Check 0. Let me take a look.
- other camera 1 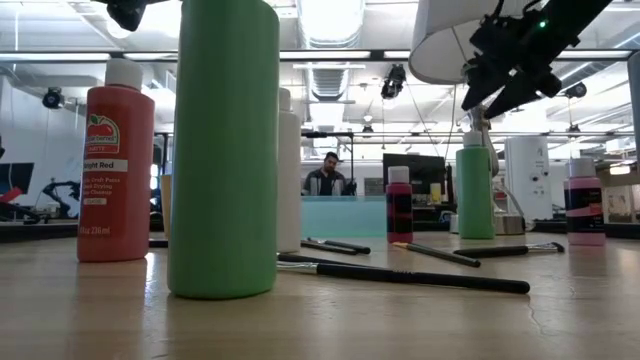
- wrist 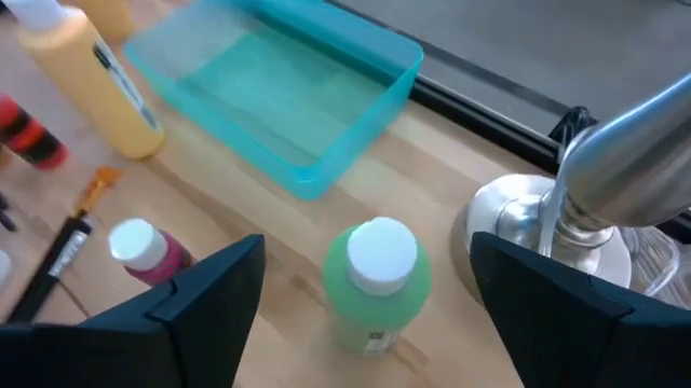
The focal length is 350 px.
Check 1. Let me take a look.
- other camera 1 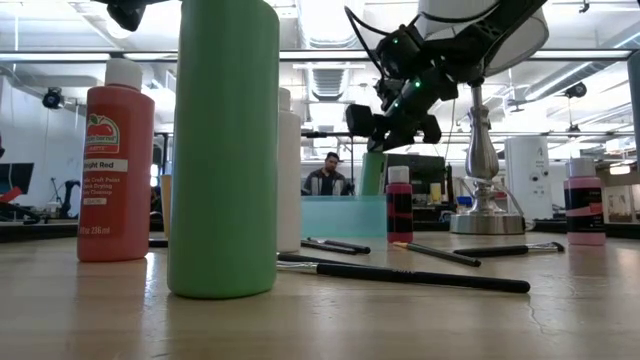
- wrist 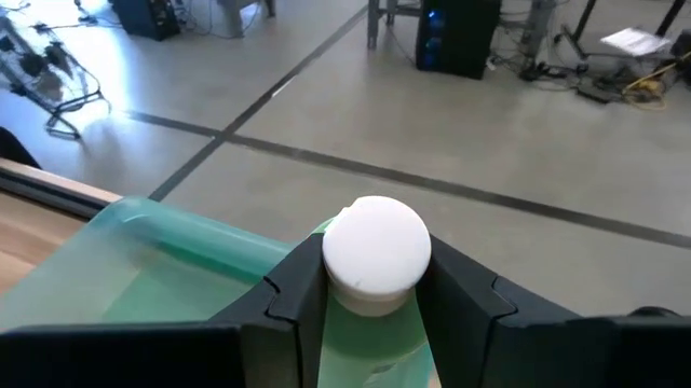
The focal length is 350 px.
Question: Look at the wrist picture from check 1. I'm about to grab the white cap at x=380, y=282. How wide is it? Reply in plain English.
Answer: 27 millimeters or so.

